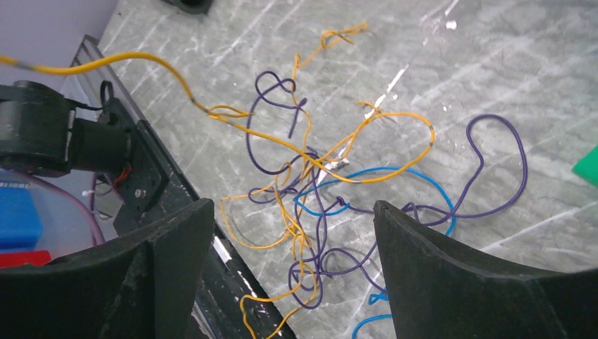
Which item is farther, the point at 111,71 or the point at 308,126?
the point at 111,71

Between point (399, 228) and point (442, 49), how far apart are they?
0.533 ft

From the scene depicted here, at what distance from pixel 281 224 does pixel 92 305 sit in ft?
0.674

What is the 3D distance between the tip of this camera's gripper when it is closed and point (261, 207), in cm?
13.7

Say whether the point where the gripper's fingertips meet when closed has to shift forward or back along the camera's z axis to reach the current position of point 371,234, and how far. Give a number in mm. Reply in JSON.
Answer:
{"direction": "forward", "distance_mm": 74}

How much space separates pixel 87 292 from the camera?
0.063 meters

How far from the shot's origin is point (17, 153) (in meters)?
0.283

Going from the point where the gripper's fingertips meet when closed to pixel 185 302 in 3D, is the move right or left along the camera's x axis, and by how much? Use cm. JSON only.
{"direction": "left", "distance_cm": 3.9}

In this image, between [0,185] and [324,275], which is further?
[0,185]

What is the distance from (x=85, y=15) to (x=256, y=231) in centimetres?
53.5

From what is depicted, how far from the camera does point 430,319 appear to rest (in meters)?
0.082

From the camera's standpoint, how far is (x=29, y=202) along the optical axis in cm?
56.5

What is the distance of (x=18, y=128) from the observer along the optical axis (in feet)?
0.938

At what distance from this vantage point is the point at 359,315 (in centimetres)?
21.9

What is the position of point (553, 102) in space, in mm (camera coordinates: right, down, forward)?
(146, -39, 177)

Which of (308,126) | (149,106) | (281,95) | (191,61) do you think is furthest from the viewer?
(149,106)

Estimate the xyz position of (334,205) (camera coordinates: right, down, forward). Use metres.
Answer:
(0.024, 0.030, 0.242)

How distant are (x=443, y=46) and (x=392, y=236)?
0.162 meters

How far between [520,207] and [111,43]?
597 mm

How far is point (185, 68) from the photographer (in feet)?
1.233

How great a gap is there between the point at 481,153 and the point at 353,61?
12.1 cm

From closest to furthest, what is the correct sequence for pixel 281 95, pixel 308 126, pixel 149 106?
pixel 308 126, pixel 281 95, pixel 149 106

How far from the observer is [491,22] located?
20.0cm

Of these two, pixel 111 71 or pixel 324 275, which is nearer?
pixel 324 275

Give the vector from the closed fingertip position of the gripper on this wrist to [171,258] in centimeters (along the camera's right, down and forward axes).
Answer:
(-3.9, 1.1, -4.8)

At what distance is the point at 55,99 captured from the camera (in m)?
0.314

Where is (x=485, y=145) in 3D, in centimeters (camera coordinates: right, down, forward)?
(11.4, -1.5, 19.2)
